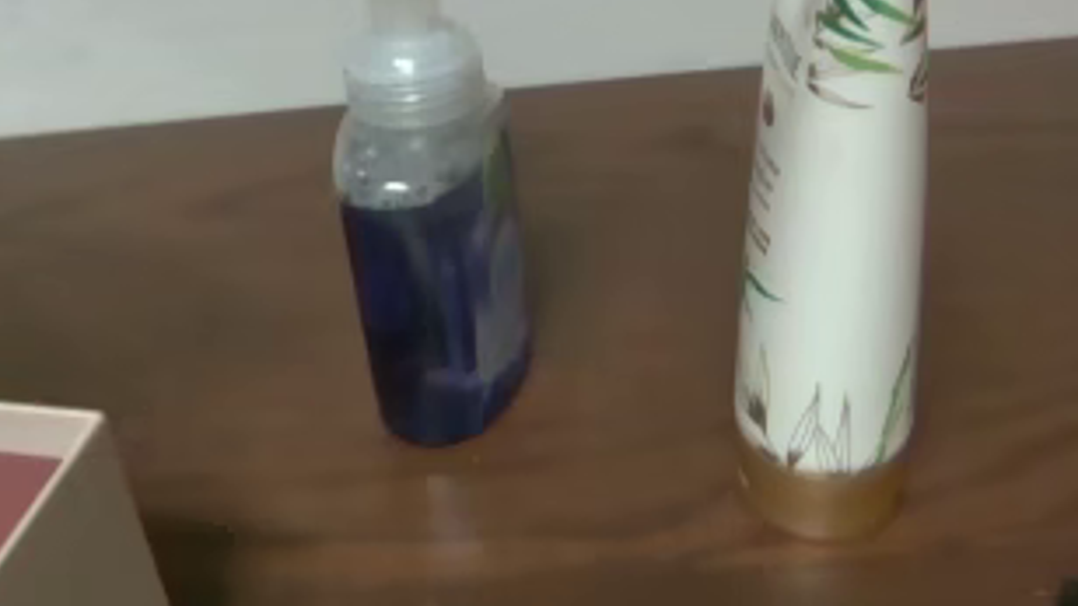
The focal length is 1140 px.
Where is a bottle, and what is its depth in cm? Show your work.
Position in the image: (425, 162)
Opposite edges: (333, 173), (507, 153)
Size in the image = √((507 − 333)² + (173 − 153)²) = 175 px
Actual size ≈ 5.4 cm
Distance from the camera = focal length × actual size ÷ size in the image = 1140 × 5.4 ÷ 175 = 35.2 cm
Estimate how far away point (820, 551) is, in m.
0.318
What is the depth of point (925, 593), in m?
0.301
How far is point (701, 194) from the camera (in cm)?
49.7
